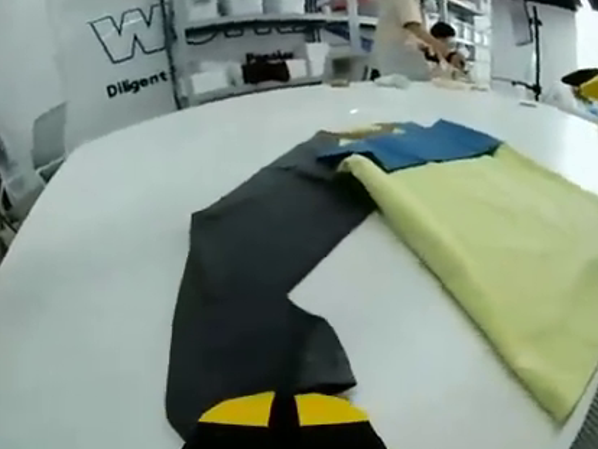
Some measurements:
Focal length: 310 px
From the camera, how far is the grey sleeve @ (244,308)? Around 16 cm.
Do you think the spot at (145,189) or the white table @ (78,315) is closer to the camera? The white table @ (78,315).
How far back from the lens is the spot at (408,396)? Around 12 cm.
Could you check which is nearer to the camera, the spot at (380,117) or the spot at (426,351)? The spot at (426,351).
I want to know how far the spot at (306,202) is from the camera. Around 27 cm.
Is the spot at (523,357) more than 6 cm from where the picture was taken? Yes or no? Yes.
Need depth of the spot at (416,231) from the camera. Around 20 cm.
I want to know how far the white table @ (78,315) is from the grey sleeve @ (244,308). Around 12 cm.
